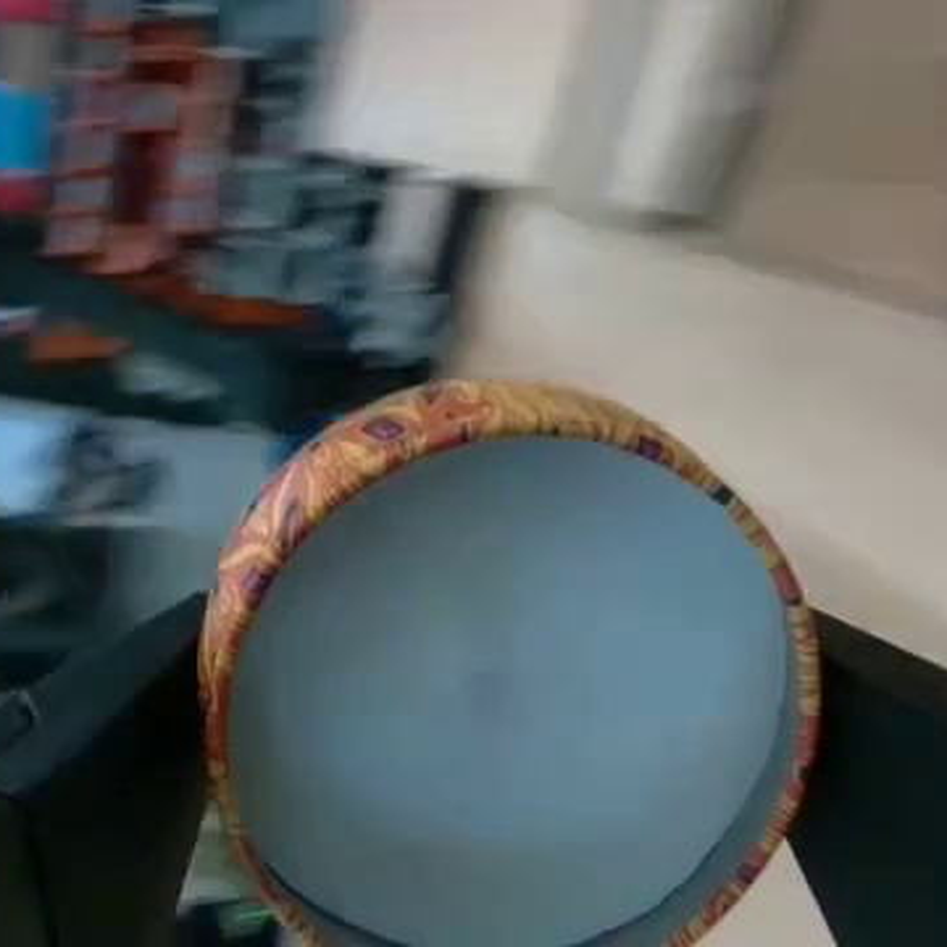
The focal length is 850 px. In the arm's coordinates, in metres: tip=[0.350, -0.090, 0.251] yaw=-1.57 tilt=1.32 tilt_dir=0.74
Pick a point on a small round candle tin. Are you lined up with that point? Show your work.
Small round candle tin: pixel (506, 695)
Where the gripper would land if it went straight down: right of the picture
Gap right in the picture ≈ 0.018 m (measured in the arm's xy plane; from this camera angle, the point appears left of the landing spot)
Gap up in the picture ≈ -0.012 m
Picture right, in the arm's axes = (cos(yaw), sin(yaw)) = (cos(-1.57), sin(-1.57)) = (0.001, -1.000)
Picture up, in the arm's axes = (-sin(yaw), cos(yaw)) = (1.000, 0.001)
Move = gap right × picture right + gap up × picture up = 0.018 × (0.001, -1.000) + (-0.012) × (1.000, 0.001) = (-0.012, -0.018) m
New position = tip + move = (0.350, -0.090) + (-0.012, -0.018) = (0.338, -0.108) m
Length of the move = √((-0.012)² + (-0.018)²) = 0.022 m
Lined up (within 0.02 m)? 0.022 ≥ 0.02, so no
